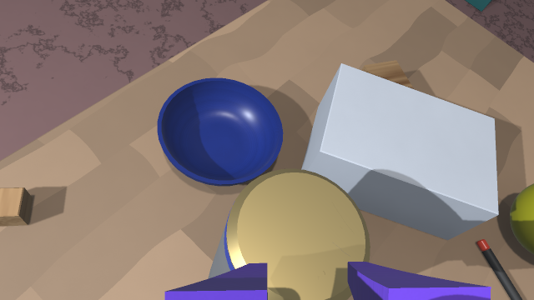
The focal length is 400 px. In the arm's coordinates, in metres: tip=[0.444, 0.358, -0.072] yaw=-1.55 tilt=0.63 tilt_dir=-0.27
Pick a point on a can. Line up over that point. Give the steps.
Can: pixel (294, 235)
Where the gripper would land if lowered vertically: (298, 279)
Offset right in the picture ~ -0.001 m
Offset up in the picture ~ 0.018 m
Picture right, in the arm's axes = (cos(yaw), sin(yaw)) = (cos(-1.55), sin(-1.55)) = (0.021, -1.000)
Picture up, in the arm's axes = (-sin(yaw), cos(yaw)) = (1.000, 0.021)
Move = offset right * picture right + offset up * picture up = -0.001 * (0.021, -1.000) + 0.018 * (1.000, 0.021) = (0.018, 0.001) m
New position = tip + move = (0.444, 0.358) + (0.018, 0.001) = (0.462, 0.359) m
Length of the move = sqrt(0.018**2 + 0.001**2) = 0.018 m
Already lined up (within 0.02 m)? 0.018 < 0.02, so yes
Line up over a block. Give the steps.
Block: pixel (14, 207)
Where the gripper would land if lowered vertically: (298, 279)
Offset right in the picture ~ -0.156 m
Offset up in the picture ~ 0.060 m
Picture right, in the arm's axes = (cos(yaw), sin(yaw)) = (cos(-1.55), sin(-1.55)) = (0.021, -1.000)
Picture up, in the arm's axes = (-sin(yaw), cos(yaw)) = (1.000, 0.021)
Move = offset right * picture right + offset up * picture up = -0.156 * (0.021, -1.000) + 0.060 * (1.000, 0.021) = (0.057, 0.157) m
New position = tip + move = (0.444, 0.358) + (0.057, 0.157) = (0.501, 0.515) m
Length of the move = sqrt(0.057**2 + 0.157**2) = 0.167 m
Already lined up (within 0.02 m)? 0.167 >= 0.02, so no
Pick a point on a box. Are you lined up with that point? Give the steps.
Box: pixel (405, 153)
Where the gripper would land if lowered vertically: (298, 279)
Offset right in the picture ~ 0.101 m
Offset up in the picture ~ 0.102 m
Picture right, in the arm's axes = (cos(yaw), sin(yaw)) = (cos(-1.55), sin(-1.55)) = (0.021, -1.000)
Picture up, in the arm's axes = (-sin(yaw), cos(yaw)) = (1.000, 0.021)
Move = offset right * picture right + offset up * picture up = 0.101 * (0.021, -1.000) + 0.102 * (1.000, 0.021) = (0.104, -0.099) m
New position = tip + move = (0.444, 0.358) + (0.104, -0.099) = (0.548, 0.259) m
Length of the move = sqrt(0.104**2 + (-0.099)**2) = 0.144 m
Lined up (within 0.02 m)? 0.144 >= 0.02, so no
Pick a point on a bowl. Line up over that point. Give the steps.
Bowl: pixel (219, 132)
Where the gripper would land if lowered vertically: (298, 279)
Offset right in the picture ~ -0.028 m
Offset up in the picture ~ 0.141 m
Picture right, in the arm's axes = (cos(yaw), sin(yaw)) = (cos(-1.55), sin(-1.55)) = (0.021, -1.000)
Picture up, in the arm's axes = (-sin(yaw), cos(yaw)) = (1.000, 0.021)
Move = offset right * picture right + offset up * picture up = -0.028 * (0.021, -1.000) + 0.141 * (1.000, 0.021) = (0.140, 0.031) m
New position = tip + move = (0.444, 0.358) + (0.140, 0.031) = (0.584, 0.389) m
Length of the move = sqrt(0.140**2 + 0.031**2) = 0.143 m
Already lined up (within 0.02 m)? 0.143 >= 0.02, so no
